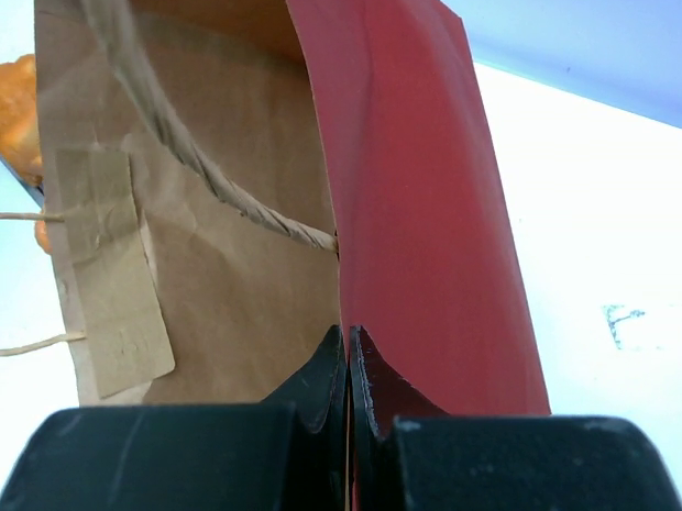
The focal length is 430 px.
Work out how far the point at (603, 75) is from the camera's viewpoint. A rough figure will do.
It's 50cm away.
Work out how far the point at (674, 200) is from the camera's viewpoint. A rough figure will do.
It's 46cm away.
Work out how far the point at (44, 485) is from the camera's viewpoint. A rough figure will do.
It's 3cm away.
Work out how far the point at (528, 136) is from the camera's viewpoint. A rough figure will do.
It's 49cm away.
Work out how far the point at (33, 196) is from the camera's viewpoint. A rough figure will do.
It's 49cm away.
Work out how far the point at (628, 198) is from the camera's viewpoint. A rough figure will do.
It's 46cm away.
